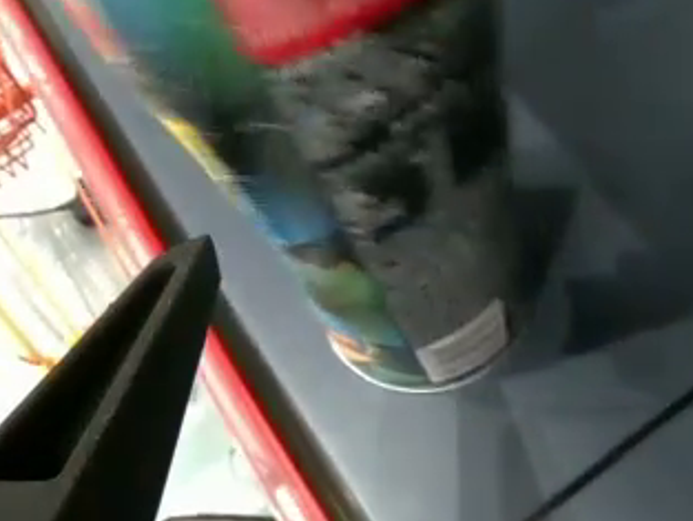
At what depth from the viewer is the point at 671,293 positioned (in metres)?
0.221

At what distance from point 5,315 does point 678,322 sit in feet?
4.568

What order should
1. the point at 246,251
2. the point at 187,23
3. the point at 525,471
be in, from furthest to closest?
the point at 246,251 > the point at 525,471 > the point at 187,23

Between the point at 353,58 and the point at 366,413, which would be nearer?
the point at 353,58

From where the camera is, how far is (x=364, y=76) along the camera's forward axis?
0.094m

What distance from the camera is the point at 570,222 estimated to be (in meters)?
0.241

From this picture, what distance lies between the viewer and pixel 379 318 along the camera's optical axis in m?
0.157

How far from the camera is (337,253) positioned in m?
0.131

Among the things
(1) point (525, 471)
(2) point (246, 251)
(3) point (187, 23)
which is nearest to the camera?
(3) point (187, 23)

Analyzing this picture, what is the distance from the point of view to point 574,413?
0.698 ft

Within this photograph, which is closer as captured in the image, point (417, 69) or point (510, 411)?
point (417, 69)

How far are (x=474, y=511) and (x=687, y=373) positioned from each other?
0.076m

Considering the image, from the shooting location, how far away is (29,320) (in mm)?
1400

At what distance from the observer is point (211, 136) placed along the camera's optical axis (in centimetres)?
10.5

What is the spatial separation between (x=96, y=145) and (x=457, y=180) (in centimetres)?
21.8

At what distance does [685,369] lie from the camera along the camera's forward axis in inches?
8.25

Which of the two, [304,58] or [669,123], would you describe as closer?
[304,58]

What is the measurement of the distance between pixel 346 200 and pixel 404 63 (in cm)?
2.7

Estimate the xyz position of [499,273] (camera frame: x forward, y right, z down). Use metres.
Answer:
(0.167, 0.036, 0.003)

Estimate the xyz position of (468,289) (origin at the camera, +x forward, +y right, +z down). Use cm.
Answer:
(15.8, 2.7, 0.6)

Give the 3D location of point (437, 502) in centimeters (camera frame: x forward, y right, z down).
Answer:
(21.2, 2.7, 7.1)

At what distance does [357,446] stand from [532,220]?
95 millimetres
